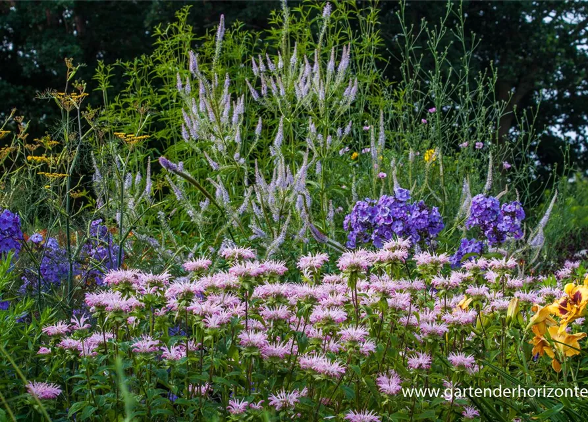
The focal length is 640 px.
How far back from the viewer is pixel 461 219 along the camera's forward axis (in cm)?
400

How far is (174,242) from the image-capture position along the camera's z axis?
3.35m

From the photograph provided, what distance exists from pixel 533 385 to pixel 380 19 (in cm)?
1462

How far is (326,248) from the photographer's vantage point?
392cm

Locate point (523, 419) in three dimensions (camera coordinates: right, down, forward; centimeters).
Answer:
(69, 62, 192)

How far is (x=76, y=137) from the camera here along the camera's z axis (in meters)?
3.62

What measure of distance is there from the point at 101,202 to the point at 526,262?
335 cm

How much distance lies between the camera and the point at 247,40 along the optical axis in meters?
7.33

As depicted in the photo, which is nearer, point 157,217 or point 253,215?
point 253,215

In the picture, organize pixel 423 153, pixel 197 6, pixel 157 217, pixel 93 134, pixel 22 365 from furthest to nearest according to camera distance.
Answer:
pixel 197 6
pixel 423 153
pixel 157 217
pixel 93 134
pixel 22 365

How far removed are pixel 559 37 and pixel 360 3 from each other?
5.47 m

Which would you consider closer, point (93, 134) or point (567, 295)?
point (567, 295)

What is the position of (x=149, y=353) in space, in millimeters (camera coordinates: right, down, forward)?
(-401, 394, 1770)

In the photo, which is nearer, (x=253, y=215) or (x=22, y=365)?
(x=22, y=365)

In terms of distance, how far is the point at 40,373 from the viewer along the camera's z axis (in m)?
2.18

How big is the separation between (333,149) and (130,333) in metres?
2.42

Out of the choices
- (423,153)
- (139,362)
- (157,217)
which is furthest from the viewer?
(423,153)

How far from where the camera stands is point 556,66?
1702 cm

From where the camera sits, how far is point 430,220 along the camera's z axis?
362 centimetres

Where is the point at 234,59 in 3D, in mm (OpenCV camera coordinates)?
(-613, -1571, 6625)

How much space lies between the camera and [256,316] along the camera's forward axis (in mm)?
2000

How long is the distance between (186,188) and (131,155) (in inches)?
20.8

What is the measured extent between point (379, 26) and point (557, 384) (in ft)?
47.6
